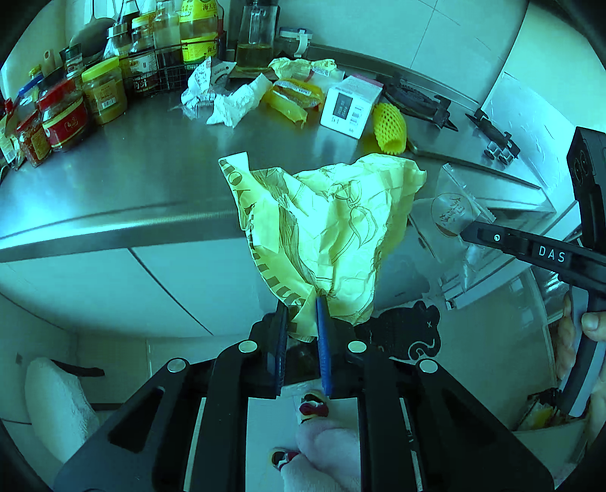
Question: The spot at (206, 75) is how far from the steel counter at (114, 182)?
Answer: 0.197 m

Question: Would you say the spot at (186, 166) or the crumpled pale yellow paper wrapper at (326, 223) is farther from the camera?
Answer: the spot at (186, 166)

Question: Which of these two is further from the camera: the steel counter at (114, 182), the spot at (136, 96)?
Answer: the spot at (136, 96)

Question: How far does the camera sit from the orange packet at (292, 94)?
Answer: 0.283 m

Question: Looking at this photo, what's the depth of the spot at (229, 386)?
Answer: 0.057 m

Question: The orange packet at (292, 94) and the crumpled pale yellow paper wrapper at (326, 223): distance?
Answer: 0.263 m

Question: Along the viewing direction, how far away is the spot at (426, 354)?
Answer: 0.929 m

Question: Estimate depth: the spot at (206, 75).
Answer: 0.249 m

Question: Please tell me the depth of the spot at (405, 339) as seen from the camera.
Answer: 0.956 m

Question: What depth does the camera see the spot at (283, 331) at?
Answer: 0.092 m

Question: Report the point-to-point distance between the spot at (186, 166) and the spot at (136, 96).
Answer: 0.279 m

